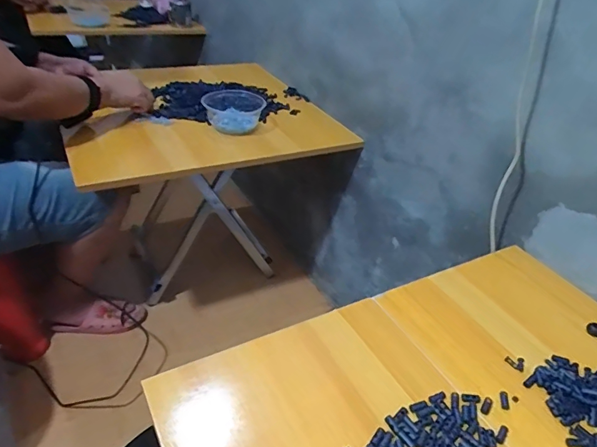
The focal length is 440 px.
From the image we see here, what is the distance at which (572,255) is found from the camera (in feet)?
2.14

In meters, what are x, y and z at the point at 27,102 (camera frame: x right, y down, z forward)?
(-0.463, -0.208, 0.760)

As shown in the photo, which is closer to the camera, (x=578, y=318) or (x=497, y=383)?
(x=497, y=383)

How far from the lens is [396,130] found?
0.94 metres

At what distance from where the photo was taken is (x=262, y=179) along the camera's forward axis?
1.40 m

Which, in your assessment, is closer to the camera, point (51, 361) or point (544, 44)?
point (544, 44)

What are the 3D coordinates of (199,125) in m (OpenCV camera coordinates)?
(-0.229, -0.227, 1.025)

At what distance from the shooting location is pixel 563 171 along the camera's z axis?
2.081 ft

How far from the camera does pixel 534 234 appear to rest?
701mm

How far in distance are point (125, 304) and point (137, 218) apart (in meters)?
0.29

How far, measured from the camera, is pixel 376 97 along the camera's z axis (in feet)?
3.20

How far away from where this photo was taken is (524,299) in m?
0.62

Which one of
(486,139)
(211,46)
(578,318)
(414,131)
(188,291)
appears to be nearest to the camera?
(578,318)

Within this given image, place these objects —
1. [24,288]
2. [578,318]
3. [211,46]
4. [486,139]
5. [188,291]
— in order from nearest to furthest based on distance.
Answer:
[578,318] < [486,139] < [24,288] < [188,291] < [211,46]

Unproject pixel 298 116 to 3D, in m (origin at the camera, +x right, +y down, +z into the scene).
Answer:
(0.000, -0.265, 1.099)

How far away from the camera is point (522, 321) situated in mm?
579

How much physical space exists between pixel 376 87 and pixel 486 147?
300mm

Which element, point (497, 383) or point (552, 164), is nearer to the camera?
point (497, 383)

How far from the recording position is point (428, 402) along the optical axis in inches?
18.16

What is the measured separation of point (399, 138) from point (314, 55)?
0.42 metres

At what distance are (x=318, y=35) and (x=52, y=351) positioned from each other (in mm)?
1045

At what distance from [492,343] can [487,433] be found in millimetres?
128

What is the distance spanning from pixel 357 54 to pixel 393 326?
2.314 ft
